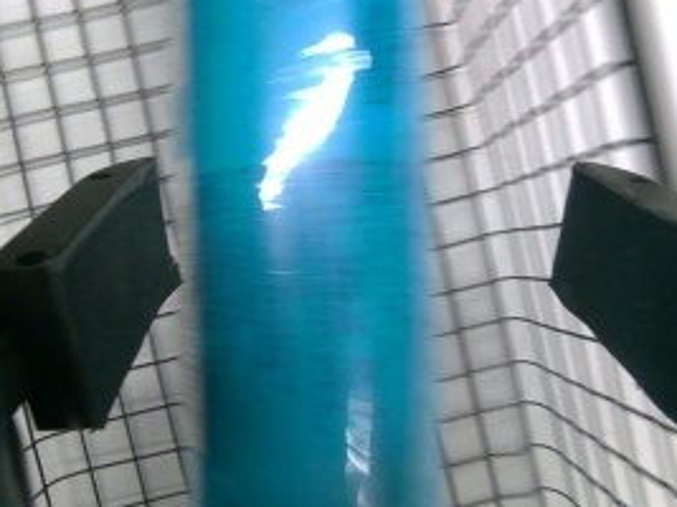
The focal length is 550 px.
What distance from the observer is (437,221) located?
16.5 centimetres

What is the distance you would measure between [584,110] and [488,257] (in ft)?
0.18

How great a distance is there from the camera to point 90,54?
15.5 centimetres

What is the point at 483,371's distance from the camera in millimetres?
164

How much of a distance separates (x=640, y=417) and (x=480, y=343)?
0.183 feet

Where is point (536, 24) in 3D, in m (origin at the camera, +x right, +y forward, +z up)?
(0.060, 0.166, 0.070)

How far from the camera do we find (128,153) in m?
0.16

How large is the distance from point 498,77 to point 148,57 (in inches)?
4.07

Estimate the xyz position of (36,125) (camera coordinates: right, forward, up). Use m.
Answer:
(-0.086, 0.154, 0.036)

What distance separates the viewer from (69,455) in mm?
158

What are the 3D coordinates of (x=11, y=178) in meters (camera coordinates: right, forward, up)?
(-0.092, 0.153, 0.021)

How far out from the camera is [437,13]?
6.48 inches

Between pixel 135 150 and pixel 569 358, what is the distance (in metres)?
0.14

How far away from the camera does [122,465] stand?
15.9 cm

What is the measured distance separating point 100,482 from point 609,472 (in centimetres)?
15.1

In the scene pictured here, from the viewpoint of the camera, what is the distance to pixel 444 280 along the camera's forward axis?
0.17 m

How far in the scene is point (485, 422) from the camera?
16.3 cm

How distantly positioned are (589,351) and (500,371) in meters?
0.03
